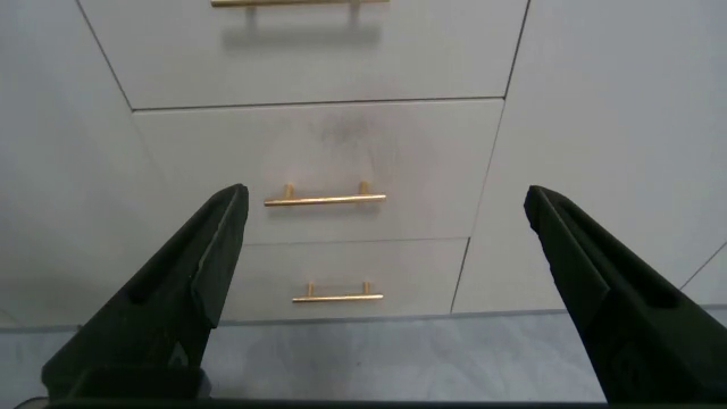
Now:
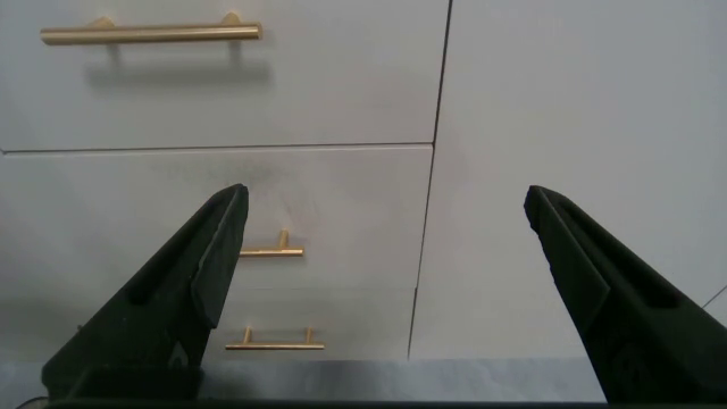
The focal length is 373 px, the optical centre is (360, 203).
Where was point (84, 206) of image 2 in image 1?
[194, 160]
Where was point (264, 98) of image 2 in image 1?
[370, 56]
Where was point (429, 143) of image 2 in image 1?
[501, 97]
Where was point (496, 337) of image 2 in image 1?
[532, 289]
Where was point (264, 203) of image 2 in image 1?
[351, 156]
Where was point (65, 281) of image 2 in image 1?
[157, 237]
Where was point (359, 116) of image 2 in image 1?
[446, 72]
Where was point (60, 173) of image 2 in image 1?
[181, 129]
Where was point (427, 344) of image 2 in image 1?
[469, 298]
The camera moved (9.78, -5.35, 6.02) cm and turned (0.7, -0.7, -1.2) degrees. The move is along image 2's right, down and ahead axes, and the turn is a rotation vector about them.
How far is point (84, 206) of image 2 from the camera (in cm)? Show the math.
Match in image 1: (194, 160)
Lens distortion: small
With the camera's turn undone = (194, 160) rotated by (-0.7, 0.7, 1.2) degrees = (201, 161)
Disparity in x = 201 - 84 = 117 px
Pixels from centre = 201 - 360 = -159 px
Depth = (focal length * move right - pixels from centre * move ahead) / disparity = (373 * 9.78 - (-159) * 6.02) / 117 = (3647.94 - (-957.18)) / 117 = 4605.12 / 117 = 39.4 cm
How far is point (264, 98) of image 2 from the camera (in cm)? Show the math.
Match in image 1: (370, 56)
Lens distortion: small
With the camera's turn undone = (370, 56) rotated by (-0.7, 0.7, 1.2) degrees = (378, 61)
Disparity in x = 378 - 264 = 114 px
Pixels from centre = 378 - 360 = 18 px
Depth = (focal length * move right - pixels from centre * move ahead) / disparity = (373 * 9.78 - 18 * 6.02) / 114 = (3647.94 - 108.36) / 114 = 3539.58 / 114 = 31.0 cm
